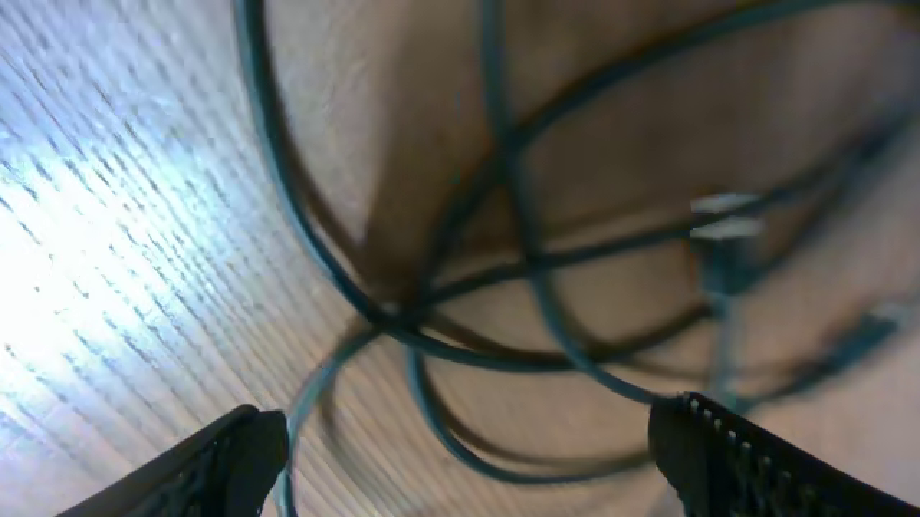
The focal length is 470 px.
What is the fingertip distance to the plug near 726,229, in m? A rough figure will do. I'd put it at 0.11 meters.
